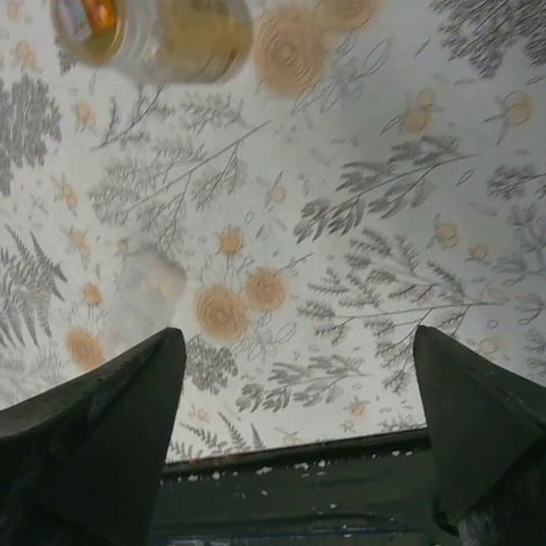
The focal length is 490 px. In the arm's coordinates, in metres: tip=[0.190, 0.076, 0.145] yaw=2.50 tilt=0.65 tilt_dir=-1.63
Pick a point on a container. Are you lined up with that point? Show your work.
Container: pixel (167, 40)
Going straight down, the gripper lands at: (402, 230)
Gap right in the image ≈ -0.089 m
Gap up in the image ≈ 0.094 m
Image right, in the arm's axes = (cos(yaw), sin(yaw)) = (cos(2.50), sin(2.50)) = (-0.801, 0.598)
Image up, in the arm's axes = (-sin(yaw), cos(yaw)) = (-0.598, -0.801)
Move = gap right × image right + gap up × image up = -0.089 × (-0.801, 0.598) + 0.094 × (-0.598, -0.801) = (0.015, -0.129) m
Target = tip + move = (0.190, 0.076) + (0.015, -0.129) = (0.205, -0.053) m
Length of the move = √(0.015² + (-0.129)²) = 0.130 m
Lined up (within 0.02 m)? 0.130 ≥ 0.02, so no
